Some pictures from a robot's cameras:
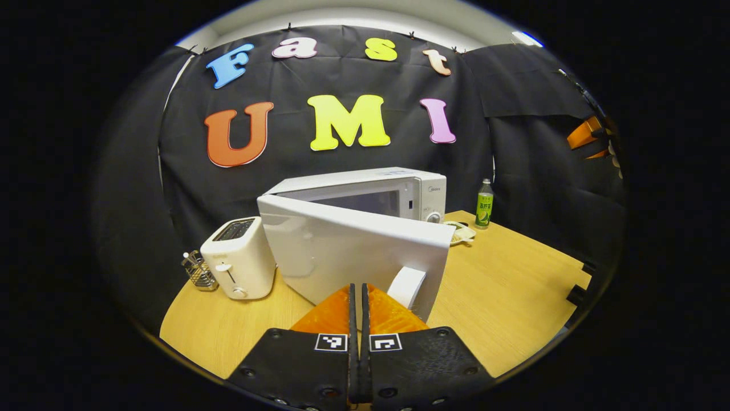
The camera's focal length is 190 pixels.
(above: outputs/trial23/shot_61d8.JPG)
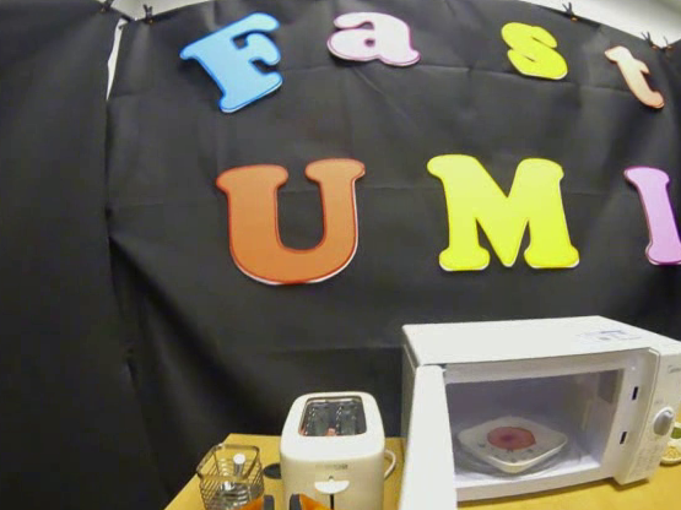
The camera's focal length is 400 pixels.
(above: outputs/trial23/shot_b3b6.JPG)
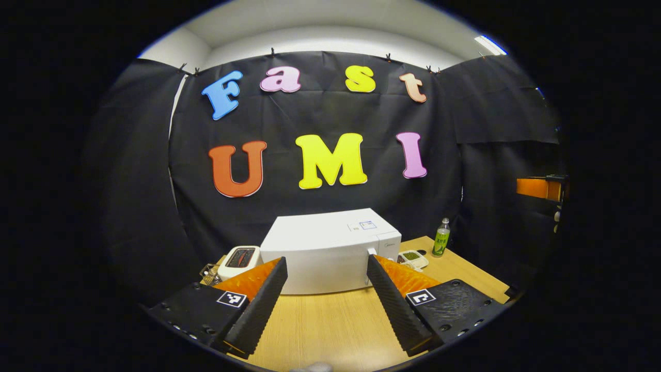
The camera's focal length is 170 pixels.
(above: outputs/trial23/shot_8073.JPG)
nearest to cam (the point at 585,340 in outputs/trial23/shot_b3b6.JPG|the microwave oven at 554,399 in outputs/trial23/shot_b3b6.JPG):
point at 585,340 in outputs/trial23/shot_b3b6.JPG
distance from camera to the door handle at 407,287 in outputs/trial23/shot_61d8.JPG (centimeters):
13
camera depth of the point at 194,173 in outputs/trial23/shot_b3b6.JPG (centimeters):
83
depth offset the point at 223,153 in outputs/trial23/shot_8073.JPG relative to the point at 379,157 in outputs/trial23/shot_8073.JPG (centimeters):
-16
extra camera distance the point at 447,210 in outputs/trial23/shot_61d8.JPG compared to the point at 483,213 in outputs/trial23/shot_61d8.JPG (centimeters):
35
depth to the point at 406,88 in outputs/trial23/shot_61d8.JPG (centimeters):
73
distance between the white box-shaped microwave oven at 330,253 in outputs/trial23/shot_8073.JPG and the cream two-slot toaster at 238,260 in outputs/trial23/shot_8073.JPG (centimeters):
32
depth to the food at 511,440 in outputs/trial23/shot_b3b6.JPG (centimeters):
52
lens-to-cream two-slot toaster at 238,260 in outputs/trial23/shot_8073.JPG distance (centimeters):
45
